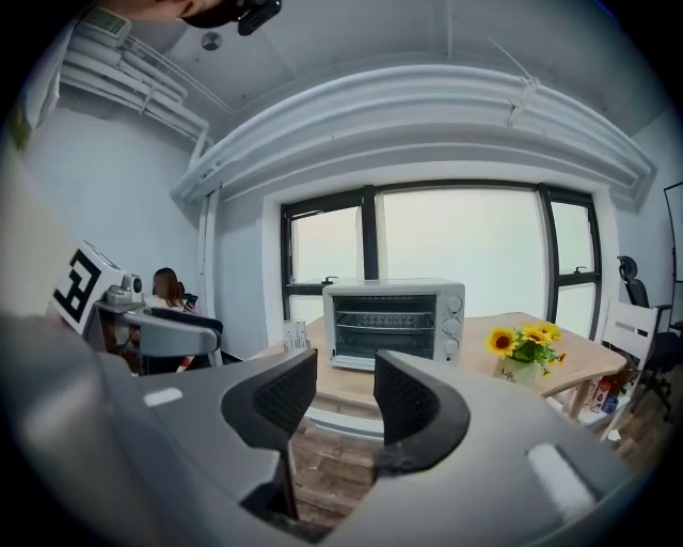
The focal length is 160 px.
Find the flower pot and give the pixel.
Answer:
(520,368)

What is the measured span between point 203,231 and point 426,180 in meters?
2.22

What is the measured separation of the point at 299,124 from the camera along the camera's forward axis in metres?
0.81

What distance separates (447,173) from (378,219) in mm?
679

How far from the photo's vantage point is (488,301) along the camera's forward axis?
102.3 centimetres

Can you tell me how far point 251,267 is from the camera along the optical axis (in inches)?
53.72

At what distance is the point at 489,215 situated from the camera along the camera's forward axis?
1.02 meters

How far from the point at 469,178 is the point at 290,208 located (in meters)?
1.70

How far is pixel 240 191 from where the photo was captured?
4.777ft

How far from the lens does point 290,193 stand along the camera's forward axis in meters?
1.35

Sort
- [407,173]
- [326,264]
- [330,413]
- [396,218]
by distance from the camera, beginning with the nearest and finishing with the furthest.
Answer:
[330,413] < [407,173] < [396,218] < [326,264]

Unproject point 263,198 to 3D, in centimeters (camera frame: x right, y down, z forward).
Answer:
(-76.3, -66.8, 133.9)

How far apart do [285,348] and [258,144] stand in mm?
1354

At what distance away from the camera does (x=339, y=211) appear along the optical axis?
1.44 m

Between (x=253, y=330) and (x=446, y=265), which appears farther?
(x=253, y=330)

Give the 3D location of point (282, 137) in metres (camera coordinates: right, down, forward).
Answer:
(-0.432, -0.920, 0.889)

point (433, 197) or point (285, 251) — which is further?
point (285, 251)

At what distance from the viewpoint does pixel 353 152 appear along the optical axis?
105.9cm
